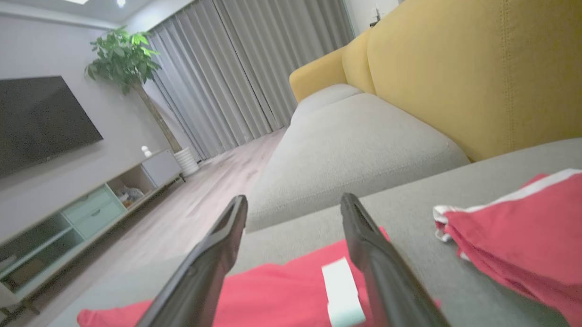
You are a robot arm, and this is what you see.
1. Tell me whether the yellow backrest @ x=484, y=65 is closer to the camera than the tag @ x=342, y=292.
Nope
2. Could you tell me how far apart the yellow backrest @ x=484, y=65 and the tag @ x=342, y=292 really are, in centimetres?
The real-world distance between the yellow backrest @ x=484, y=65 and the tag @ x=342, y=292 is approximately 48.5 centimetres.
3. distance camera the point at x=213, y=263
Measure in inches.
The range from the camera to the point at x=213, y=263 is 2.9 inches.
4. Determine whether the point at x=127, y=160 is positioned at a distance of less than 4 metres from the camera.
Yep
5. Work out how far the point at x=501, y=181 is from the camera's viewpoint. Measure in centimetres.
The point at x=501, y=181 sits 28.0 centimetres from the camera.
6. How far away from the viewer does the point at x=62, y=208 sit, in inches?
Seen from the camera, the point at x=62, y=208 lies at a depth of 64.7 inches.
